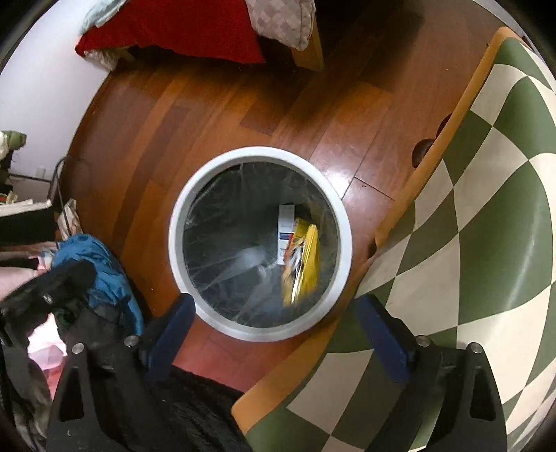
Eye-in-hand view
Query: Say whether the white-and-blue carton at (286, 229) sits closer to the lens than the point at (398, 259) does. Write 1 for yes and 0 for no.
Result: 0
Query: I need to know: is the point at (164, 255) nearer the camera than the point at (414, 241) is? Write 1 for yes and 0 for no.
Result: 0
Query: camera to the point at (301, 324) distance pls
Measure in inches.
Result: Roughly 9.3 in.
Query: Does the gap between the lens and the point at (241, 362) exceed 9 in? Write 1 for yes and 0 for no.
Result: 1
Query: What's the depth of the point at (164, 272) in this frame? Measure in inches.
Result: 24.2 in from the camera.
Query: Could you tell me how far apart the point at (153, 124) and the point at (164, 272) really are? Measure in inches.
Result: Around 22.6 in.
